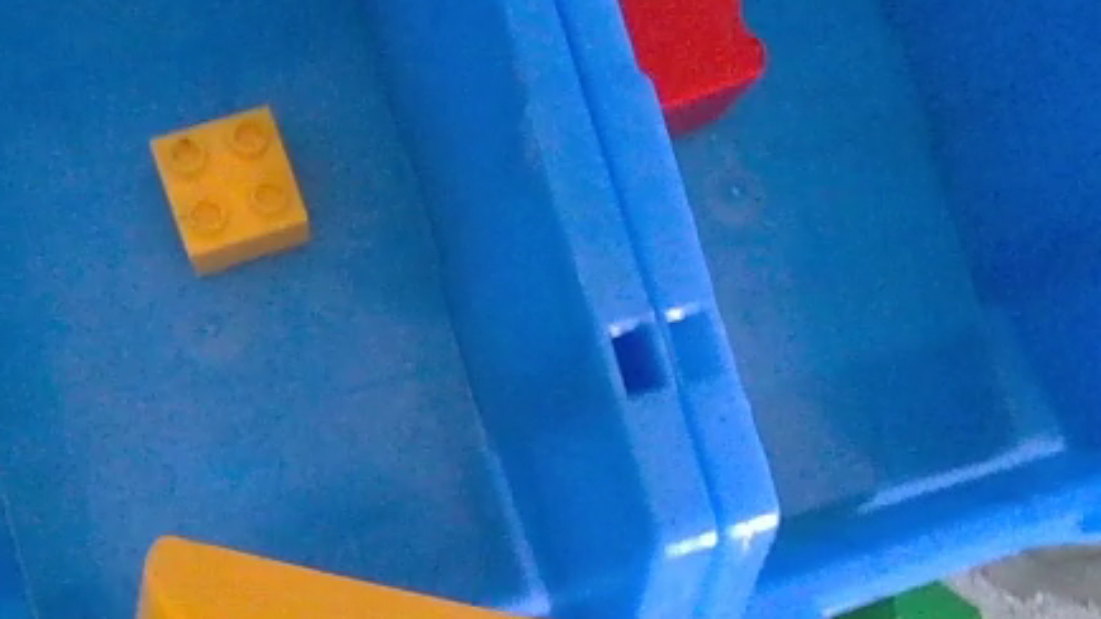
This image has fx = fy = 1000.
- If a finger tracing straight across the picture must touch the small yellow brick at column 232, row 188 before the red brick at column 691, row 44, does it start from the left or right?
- left
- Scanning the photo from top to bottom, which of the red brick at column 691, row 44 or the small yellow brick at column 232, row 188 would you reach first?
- the red brick
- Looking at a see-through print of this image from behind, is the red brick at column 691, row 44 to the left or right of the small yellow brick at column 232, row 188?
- left
